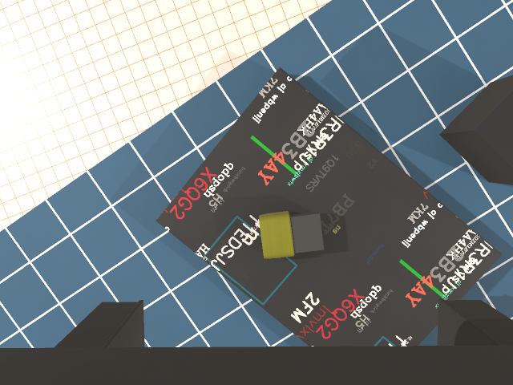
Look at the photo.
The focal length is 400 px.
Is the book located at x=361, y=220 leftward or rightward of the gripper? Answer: The book located at x=361, y=220? right.
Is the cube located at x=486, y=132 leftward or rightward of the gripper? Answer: The cube located at x=486, y=132? right.
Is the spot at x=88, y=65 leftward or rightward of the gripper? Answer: The spot at x=88, y=65? left.
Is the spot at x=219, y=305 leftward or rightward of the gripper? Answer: The spot at x=219, y=305? left.
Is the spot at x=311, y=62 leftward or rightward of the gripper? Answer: The spot at x=311, y=62? right.
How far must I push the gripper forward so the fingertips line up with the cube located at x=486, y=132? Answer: 9.7 cm ahead.
